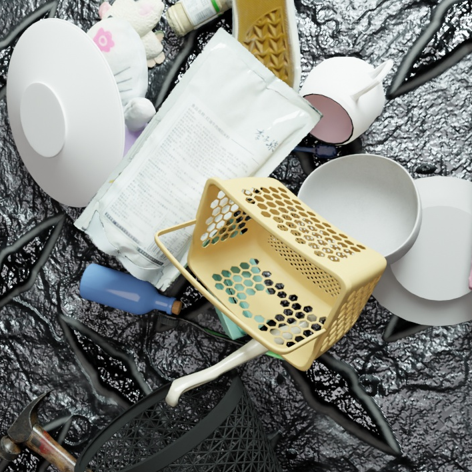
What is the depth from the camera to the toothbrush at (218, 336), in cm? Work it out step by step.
Edges: (155, 328), (282, 357)
True size parallel to the image plane ≈ 16.5 cm
Size in pixels = sqrt((282 - 155)^2 + (357 - 328)^2) = 130 px
Focal length ≈ 610 px
Depth = focal length * true size / size in pixels = 610 * 16.5 / 130 = 77.4 cm
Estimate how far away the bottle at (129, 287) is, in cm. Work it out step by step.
Edges: (81, 278), (180, 309)
True size parallel to the image plane ≈ 13.4 cm
Size in pixels = sqrt((180 - 81)^2 + (309 - 278)^2) = 104 px
Depth = focal length * true size / size in pixels = 610 * 13.4 / 104 = 78.6 cm
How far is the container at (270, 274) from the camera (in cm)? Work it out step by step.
Edges: (200, 202), (353, 325)
True size parallel to the image plane ≈ 19.7 cm
Size in pixels = sqrt((353 - 200)^2 + (325 - 202)^2) = 196 px
Depth = focal length * true size / size in pixels = 610 * 19.7 / 196 = 61.3 cm
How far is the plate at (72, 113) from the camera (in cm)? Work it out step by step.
Edges: (40, 20), (86, 206)
True size parallel to the image plane ≈ 23.4 cm
Size in pixels = sqrt((86 - 40)^2 + (206 - 20)^2) = 192 px
Depth = focal length * true size / size in pixels = 610 * 23.4 / 192 = 74.3 cm
